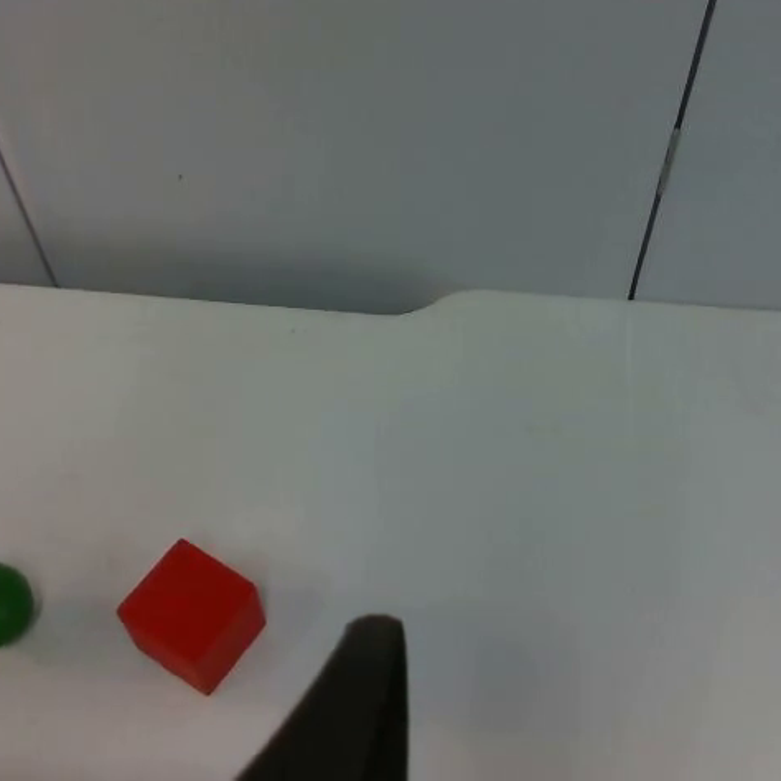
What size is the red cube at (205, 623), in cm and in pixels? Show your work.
True span ≈ 6.3 cm
Opposite edges: (146, 577), (243, 653)
Apparent span = sqrt((243 - 146)^2 + (653 - 577)^2) = 123 px
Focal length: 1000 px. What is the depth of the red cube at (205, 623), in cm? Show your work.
Depth = focal length * true span / apparent span = 1000 * 6.3 / 123 = 51.2 cm
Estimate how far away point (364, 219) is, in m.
0.626
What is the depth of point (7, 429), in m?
0.601
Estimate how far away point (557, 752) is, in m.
0.499
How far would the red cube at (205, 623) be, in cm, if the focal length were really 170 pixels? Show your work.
Depth = focal length * true span / apparent span = 170 * 6.3 / 123 = 8.7 cm
